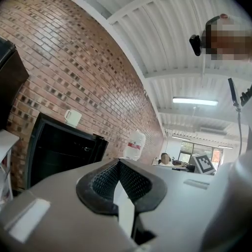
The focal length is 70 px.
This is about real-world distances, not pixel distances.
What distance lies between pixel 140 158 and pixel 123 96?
1.914 metres

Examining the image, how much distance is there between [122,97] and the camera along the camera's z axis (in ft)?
3.738

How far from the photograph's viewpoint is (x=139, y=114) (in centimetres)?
164.4

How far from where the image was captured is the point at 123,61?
3.310 ft

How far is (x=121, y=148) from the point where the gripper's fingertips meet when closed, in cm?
129.4

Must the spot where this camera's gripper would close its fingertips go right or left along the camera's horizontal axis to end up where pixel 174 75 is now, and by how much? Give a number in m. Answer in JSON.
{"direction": "right", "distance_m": 1.117}

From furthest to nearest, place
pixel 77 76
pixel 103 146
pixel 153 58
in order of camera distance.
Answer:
1. pixel 153 58
2. pixel 77 76
3. pixel 103 146

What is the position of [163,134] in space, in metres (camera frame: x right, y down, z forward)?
(2.483, 0.570, 4.684)

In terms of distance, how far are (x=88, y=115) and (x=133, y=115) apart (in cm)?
92.3

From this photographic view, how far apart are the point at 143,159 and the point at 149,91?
220.9 cm

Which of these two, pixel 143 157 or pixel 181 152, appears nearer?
pixel 143 157

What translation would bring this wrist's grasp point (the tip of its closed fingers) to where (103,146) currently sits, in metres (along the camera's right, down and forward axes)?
(-0.136, 0.081, 0.326)

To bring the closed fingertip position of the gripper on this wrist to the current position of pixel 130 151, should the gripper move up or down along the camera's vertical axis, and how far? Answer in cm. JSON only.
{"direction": "down", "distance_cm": 31.9}

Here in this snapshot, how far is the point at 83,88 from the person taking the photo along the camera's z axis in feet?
2.102

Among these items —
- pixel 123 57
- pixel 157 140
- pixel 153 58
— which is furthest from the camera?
pixel 157 140

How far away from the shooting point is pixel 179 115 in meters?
2.880

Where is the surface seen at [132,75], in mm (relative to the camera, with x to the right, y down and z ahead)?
(144, -958, 1252)

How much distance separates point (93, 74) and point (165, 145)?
5512mm

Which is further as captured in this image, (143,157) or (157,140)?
(157,140)

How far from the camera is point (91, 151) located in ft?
1.430

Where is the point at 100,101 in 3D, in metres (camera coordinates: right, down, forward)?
(-0.305, -0.298, 0.841)

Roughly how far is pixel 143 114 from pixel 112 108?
102.6 centimetres

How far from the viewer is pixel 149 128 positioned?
2358 mm

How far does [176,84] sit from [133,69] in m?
1.279

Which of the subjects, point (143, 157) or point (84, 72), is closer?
point (84, 72)

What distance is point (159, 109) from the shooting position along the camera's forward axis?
3.014m

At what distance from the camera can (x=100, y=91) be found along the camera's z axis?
0.817 meters
